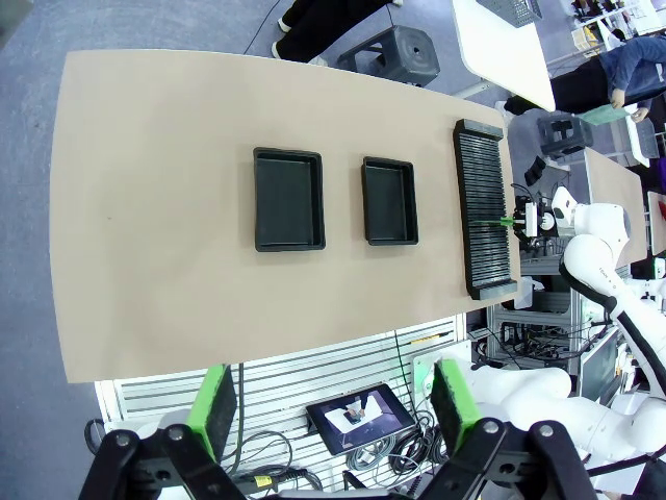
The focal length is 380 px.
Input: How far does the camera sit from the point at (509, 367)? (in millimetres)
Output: around 2066 millimetres
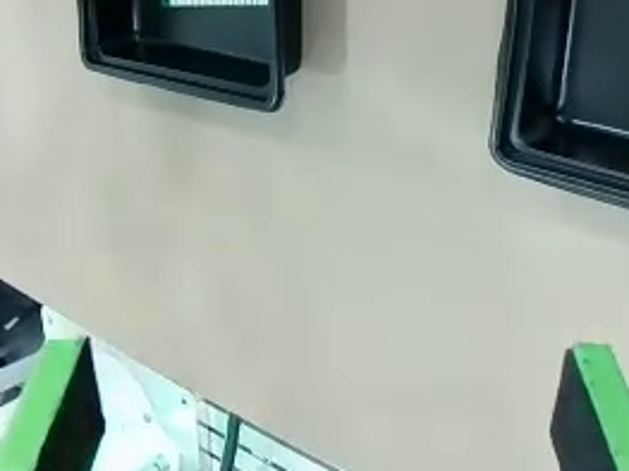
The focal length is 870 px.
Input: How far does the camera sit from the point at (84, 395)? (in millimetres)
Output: around 141 millimetres
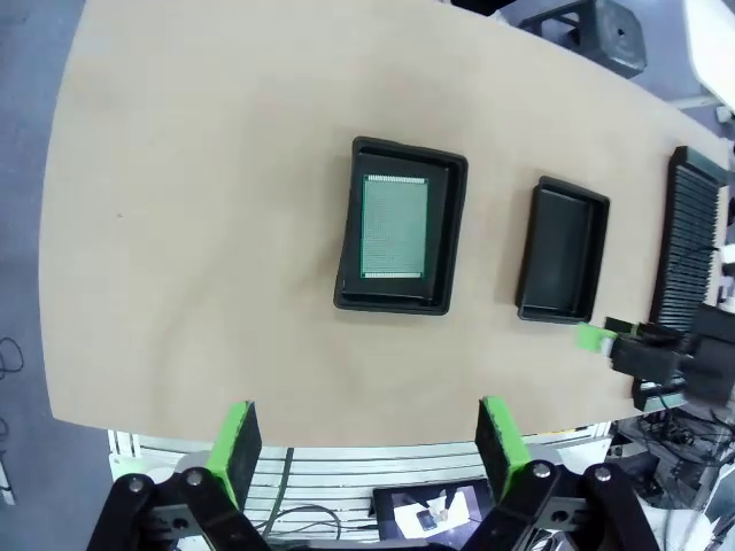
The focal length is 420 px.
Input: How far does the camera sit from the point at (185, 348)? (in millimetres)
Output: around 450 millimetres
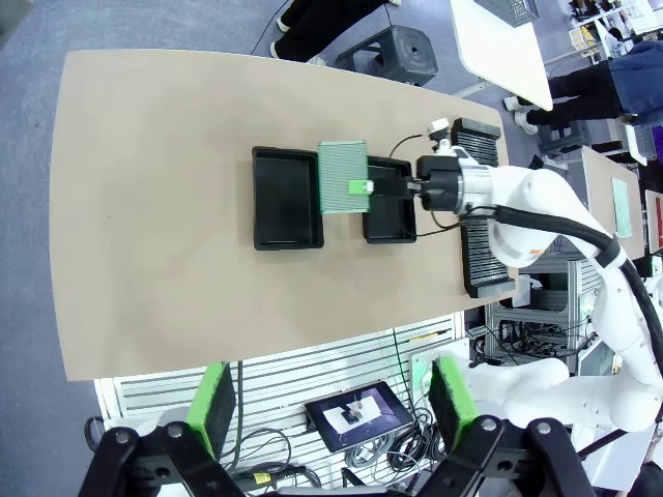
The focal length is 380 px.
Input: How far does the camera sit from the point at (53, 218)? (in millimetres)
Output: around 502 millimetres
